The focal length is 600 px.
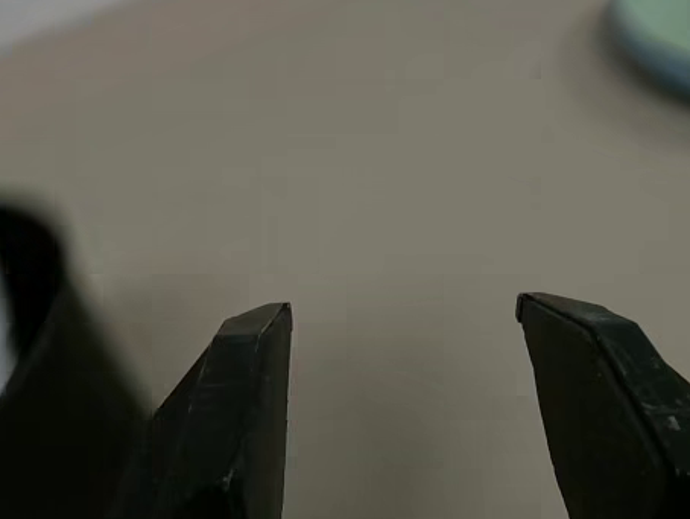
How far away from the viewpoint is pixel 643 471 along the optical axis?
6.4 cm

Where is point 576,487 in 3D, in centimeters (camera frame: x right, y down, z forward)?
(3.1, 3.1, 8.0)

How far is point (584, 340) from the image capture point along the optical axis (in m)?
0.078

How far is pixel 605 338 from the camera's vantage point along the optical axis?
7.6 cm

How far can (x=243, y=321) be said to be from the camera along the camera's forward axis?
0.293ft

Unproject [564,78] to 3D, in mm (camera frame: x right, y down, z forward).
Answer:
(111, -92, 301)

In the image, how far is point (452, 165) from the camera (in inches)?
10.81

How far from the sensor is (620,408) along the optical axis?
0.068 meters

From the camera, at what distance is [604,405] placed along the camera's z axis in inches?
2.83

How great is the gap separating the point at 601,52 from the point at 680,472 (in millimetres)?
300

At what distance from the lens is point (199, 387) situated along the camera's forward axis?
2.77 inches

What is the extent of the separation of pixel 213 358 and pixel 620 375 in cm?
4.9

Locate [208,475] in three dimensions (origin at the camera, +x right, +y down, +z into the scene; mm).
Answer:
(-14, 22, 60)

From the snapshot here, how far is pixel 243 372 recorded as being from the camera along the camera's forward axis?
0.073m
